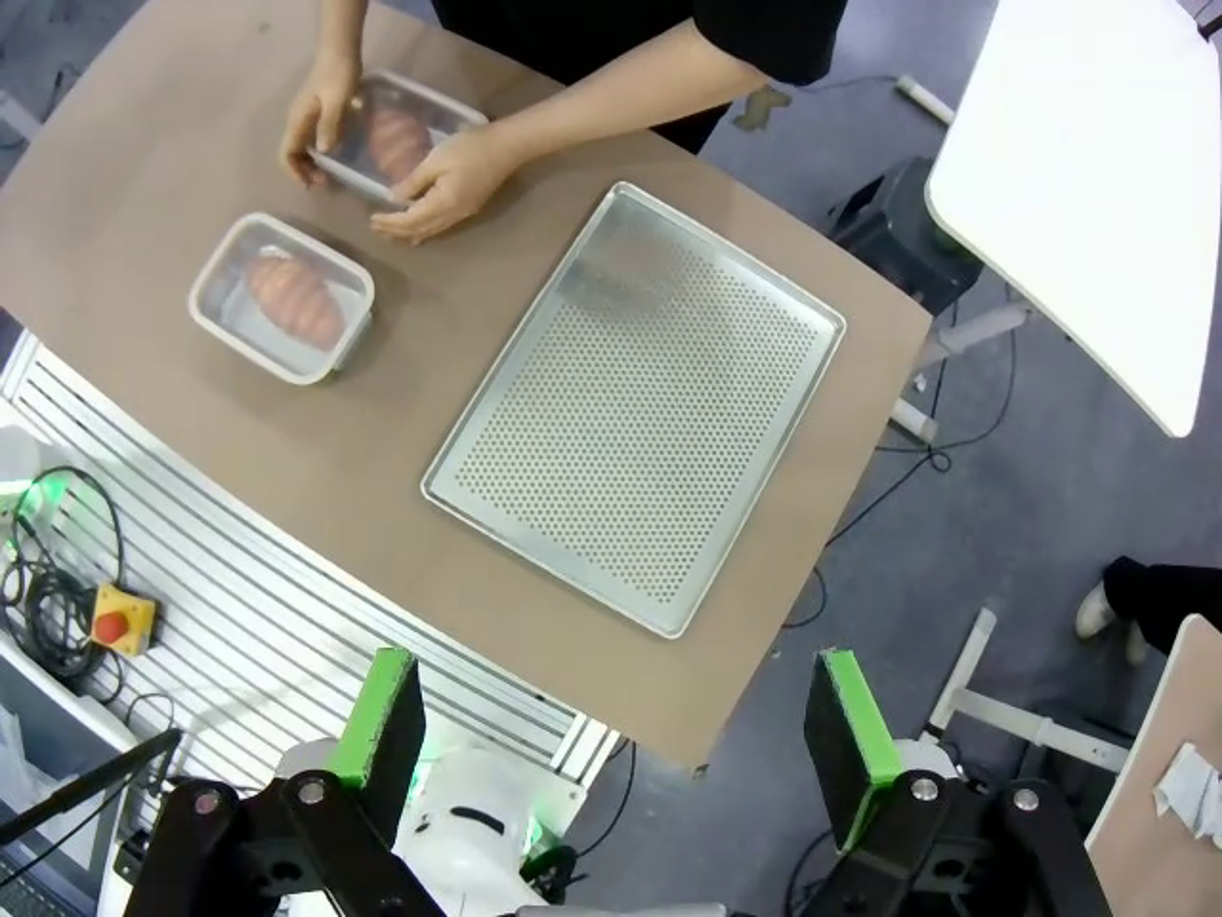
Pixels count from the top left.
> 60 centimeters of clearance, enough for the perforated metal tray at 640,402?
yes
